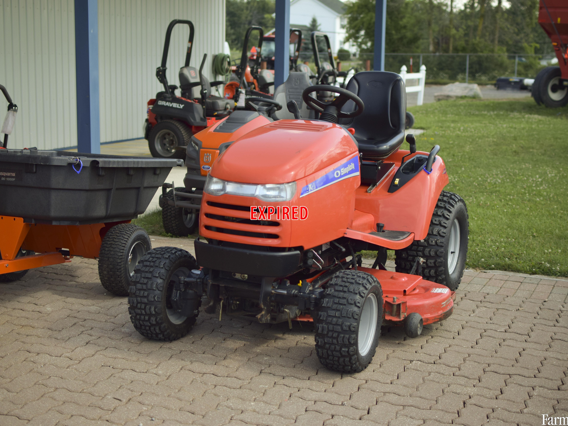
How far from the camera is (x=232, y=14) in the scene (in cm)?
7302

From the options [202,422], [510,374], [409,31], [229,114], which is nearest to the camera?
[202,422]

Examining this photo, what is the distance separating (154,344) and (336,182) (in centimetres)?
145

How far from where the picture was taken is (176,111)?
975 cm

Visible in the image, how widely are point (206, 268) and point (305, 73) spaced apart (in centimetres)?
487

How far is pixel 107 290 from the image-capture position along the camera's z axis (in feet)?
15.0

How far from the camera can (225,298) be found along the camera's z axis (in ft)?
11.9

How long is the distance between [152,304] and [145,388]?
1.78 ft

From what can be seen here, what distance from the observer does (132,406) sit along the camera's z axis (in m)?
3.03

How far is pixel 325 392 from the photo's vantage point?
3.24 metres

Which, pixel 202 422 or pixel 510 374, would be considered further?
pixel 510 374

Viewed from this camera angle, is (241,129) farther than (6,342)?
Yes

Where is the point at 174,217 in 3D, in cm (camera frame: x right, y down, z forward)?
(-107, 4, 615)

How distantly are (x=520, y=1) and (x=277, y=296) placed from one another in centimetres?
5098

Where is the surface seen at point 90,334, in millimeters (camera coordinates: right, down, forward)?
(-1194, 749, 3896)

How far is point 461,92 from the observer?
24003 mm

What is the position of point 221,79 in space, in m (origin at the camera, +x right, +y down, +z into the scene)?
(-1.56, -3.29, 15.65)

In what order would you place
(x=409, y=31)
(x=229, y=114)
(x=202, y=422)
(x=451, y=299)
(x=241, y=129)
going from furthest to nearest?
(x=409, y=31)
(x=229, y=114)
(x=241, y=129)
(x=451, y=299)
(x=202, y=422)

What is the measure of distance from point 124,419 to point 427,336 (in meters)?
2.00

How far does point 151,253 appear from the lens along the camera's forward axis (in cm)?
376

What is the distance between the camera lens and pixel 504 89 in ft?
99.3

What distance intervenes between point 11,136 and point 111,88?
262 centimetres

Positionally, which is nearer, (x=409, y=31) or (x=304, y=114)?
(x=304, y=114)
